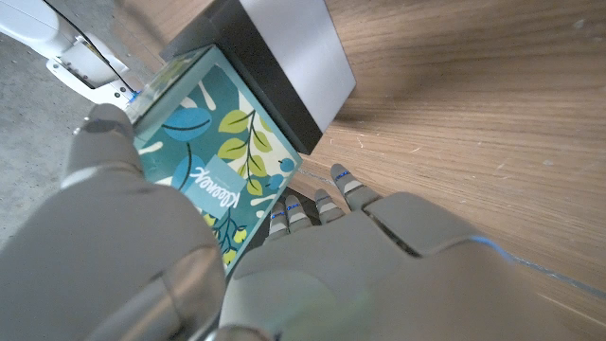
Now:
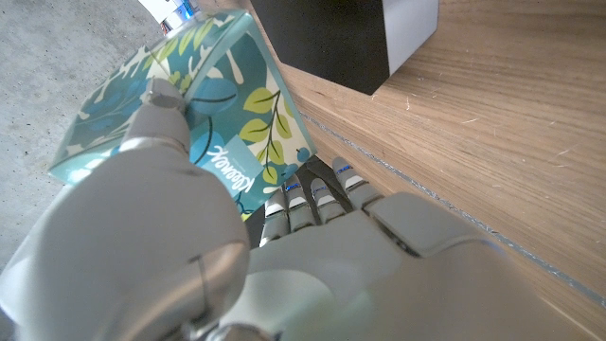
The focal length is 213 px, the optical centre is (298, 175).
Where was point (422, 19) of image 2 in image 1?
[338, 81]
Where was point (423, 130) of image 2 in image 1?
[382, 162]
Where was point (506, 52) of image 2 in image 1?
[416, 93]
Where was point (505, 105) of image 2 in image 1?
[436, 134]
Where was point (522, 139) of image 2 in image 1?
[463, 159]
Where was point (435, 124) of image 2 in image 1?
[389, 156]
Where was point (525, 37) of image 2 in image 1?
[424, 81]
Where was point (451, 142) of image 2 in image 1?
[408, 169]
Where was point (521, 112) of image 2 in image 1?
[451, 137]
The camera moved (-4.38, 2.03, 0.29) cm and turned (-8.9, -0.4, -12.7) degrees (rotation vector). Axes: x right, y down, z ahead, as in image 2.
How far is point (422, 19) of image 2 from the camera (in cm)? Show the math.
Match in image 1: (338, 81)
Lens distortion: small, but non-square pixels can throw off triangulation
Estimated depth ≈ 16.8 cm
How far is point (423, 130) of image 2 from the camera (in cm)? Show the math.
Match in image 1: (382, 162)
Lens distortion: small
Without the rotation = (382, 162) rotated by (8.9, 0.4, 12.7) degrees = (389, 148)
Parallax in x = 389 − 423 = -34 px
Pixels from centre = 389 − 298 = 91 px
Depth = (focal length × move right − pixels from centre × move ahead) / parallax = (213 × (-4.38) − 91 × 0.29) / (-34) = (-932.94 − 26.39) / (-34) = -959.33 / (-34) = 28.2 cm
